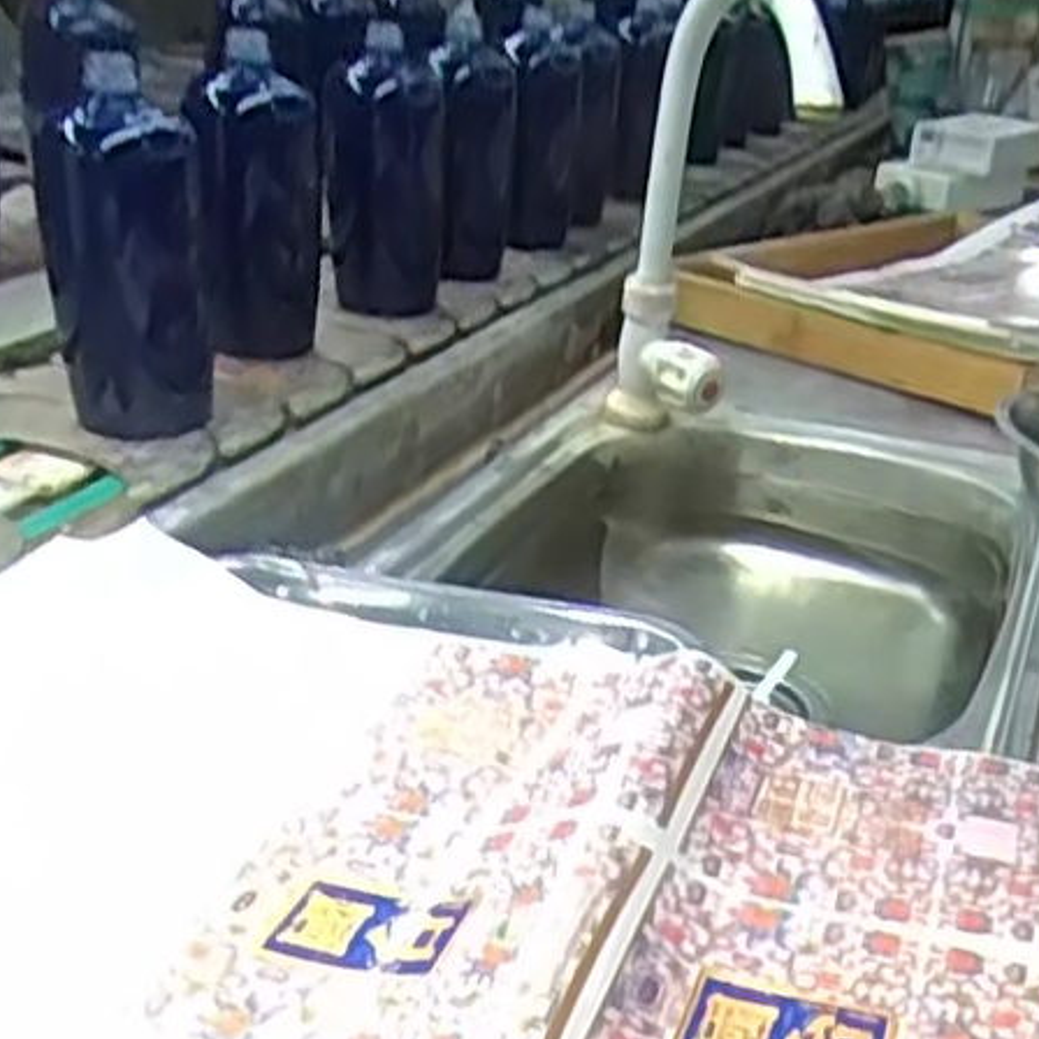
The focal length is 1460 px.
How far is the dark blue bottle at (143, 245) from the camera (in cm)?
82.0
